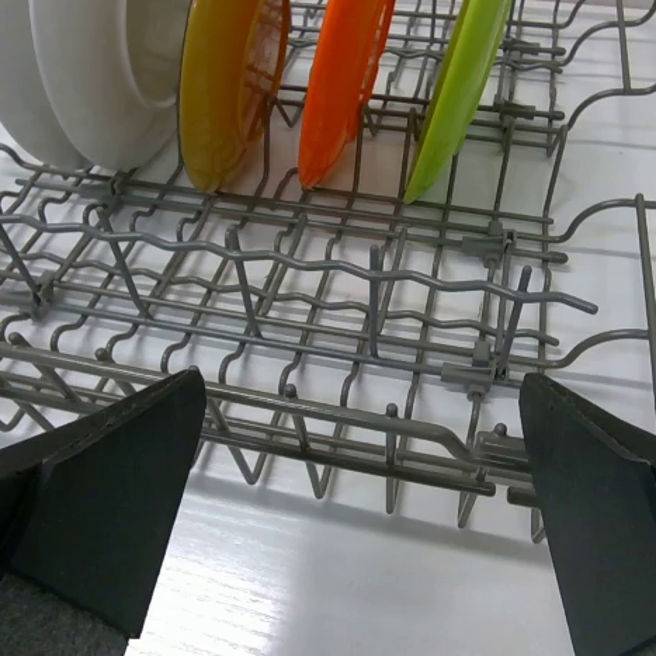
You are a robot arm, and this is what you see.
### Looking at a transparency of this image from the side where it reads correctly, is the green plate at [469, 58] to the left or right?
right

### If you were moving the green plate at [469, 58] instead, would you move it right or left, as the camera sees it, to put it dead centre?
left

